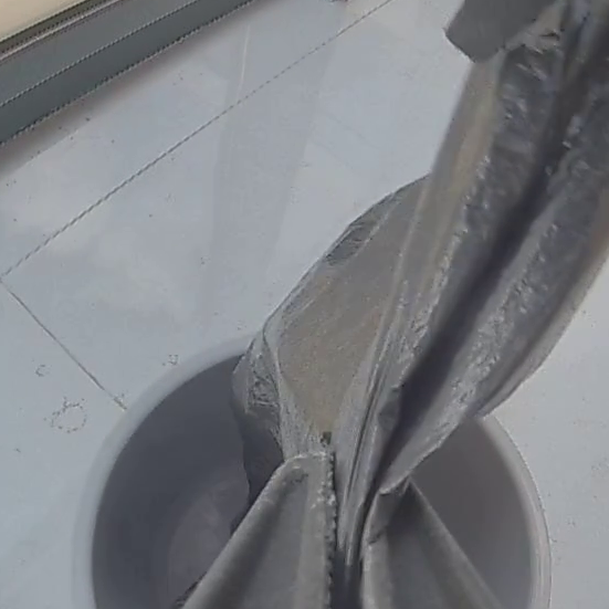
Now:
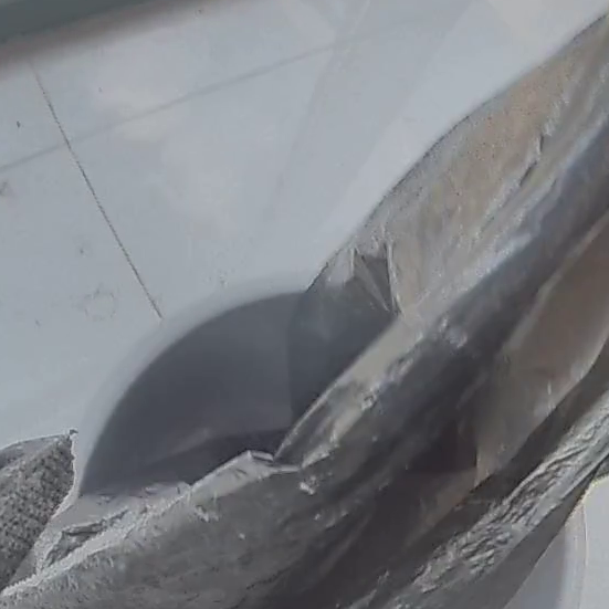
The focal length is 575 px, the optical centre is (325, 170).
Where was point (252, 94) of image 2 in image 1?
[157, 170]
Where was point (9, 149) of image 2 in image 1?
out of view
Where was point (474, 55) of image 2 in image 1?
[357, 75]
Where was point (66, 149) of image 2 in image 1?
out of view
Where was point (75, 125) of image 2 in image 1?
out of view
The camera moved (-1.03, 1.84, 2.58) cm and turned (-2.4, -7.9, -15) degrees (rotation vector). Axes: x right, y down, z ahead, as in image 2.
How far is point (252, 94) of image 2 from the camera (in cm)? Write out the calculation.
Match in image 1: (157, 170)
Lens distortion: small
With the camera's turn undone = (157, 170) rotated by (2.4, 7.9, 15) degrees = (248, 114)
Disparity in y = 114 − 94 = 20 px
Pixels from centre = 114 − 170 = -56 px
Depth = (focal length × move down − pixels from centre × move ahead) / disparity = (575 × 1.84 − (-56) × 2.58) / 20 = (1058 − (-144.48)) / 20 = 1202.48 / 20 = 60.1 cm
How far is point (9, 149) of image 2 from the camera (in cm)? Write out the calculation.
Match in image 1: out of view, so can't triangulate
Depth ≈ 48.9 cm
